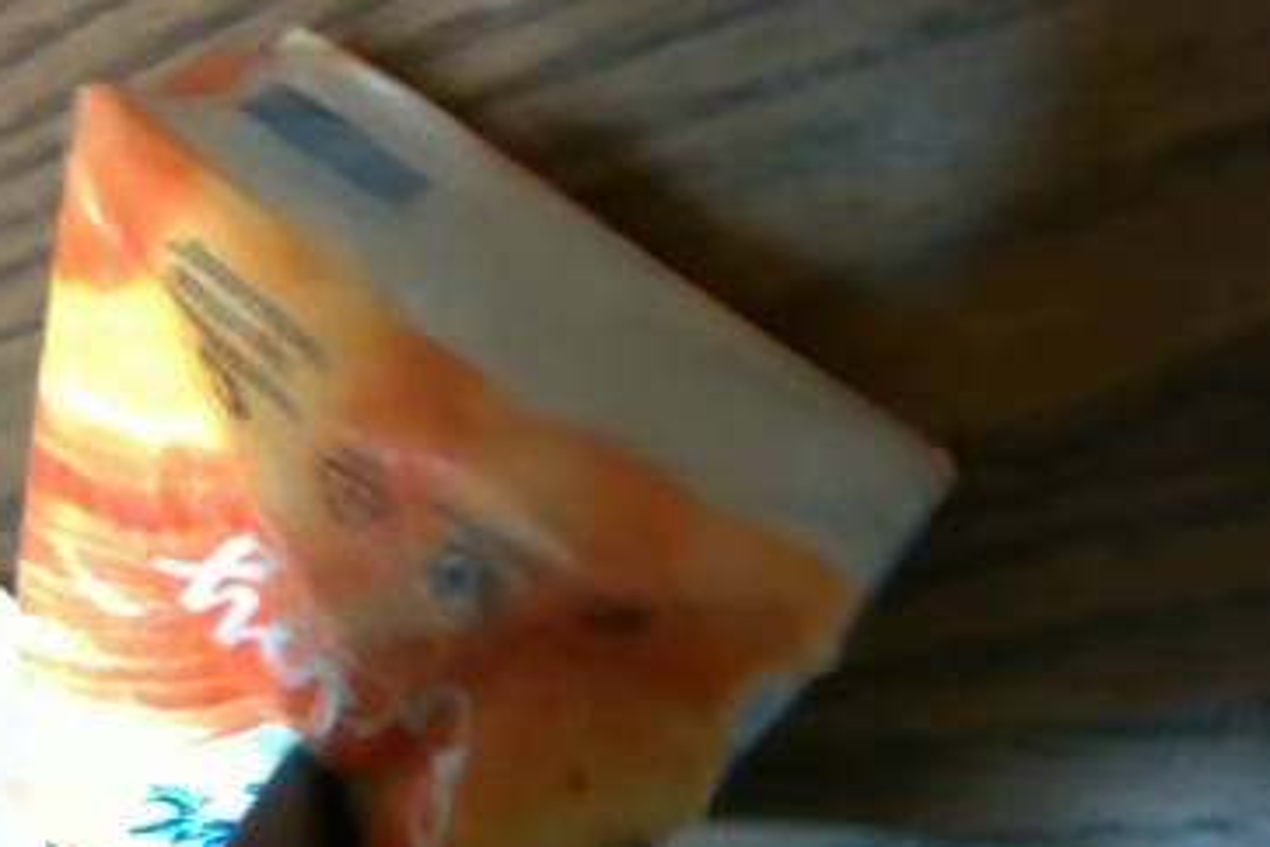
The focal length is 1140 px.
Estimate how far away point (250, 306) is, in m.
0.073
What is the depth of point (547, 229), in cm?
7.9
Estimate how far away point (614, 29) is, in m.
0.078
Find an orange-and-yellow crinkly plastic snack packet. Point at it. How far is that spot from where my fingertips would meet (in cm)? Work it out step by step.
Where the fingertips would meet: pixel (470, 817), depth ≈ 9.5 cm
Orange-and-yellow crinkly plastic snack packet: pixel (470, 526), depth ≈ 6.9 cm
Forward = object depth - fingertip depth = 6.9 - 9.5 = -2.6 cm
Right of the fingertips ≈ 0.0 cm
Down from the fingertips ≈ -2.7 cm
Straight-line distance = sqrt(forward^2 + right^2 + down^2) = sqrt((-2.6)^2 + 0.0^2 + (-2.7)^2) = 3.7 cm
